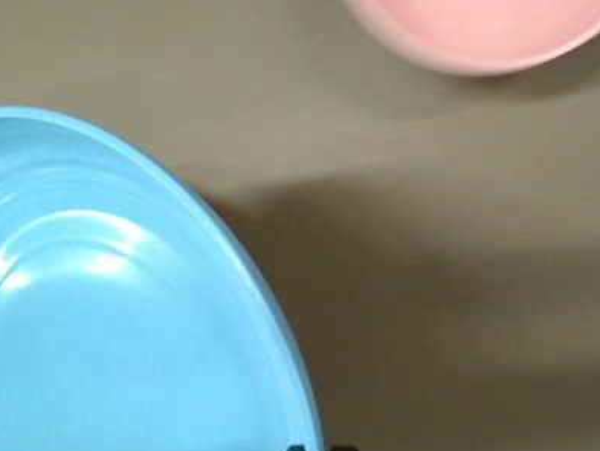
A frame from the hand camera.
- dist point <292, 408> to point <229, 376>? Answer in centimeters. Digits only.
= 1.9
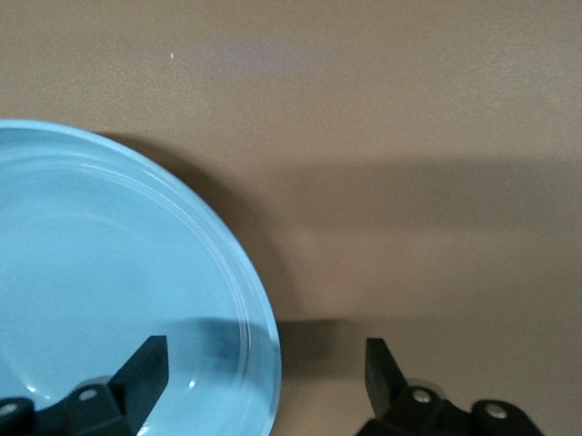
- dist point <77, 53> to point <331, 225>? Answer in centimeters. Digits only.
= 12.9
